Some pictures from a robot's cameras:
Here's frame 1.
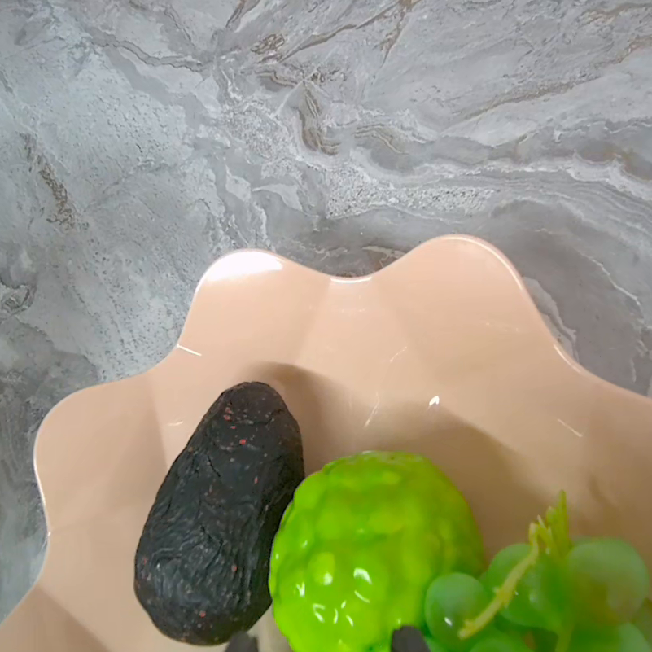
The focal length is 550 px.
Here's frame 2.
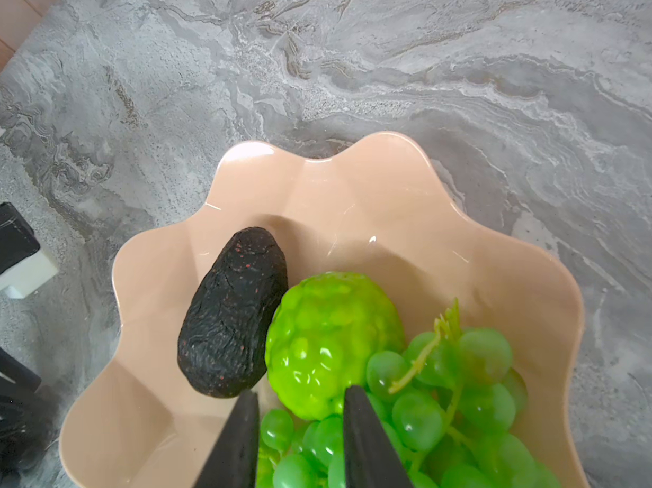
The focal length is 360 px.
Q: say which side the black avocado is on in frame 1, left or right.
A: left
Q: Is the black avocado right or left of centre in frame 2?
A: left
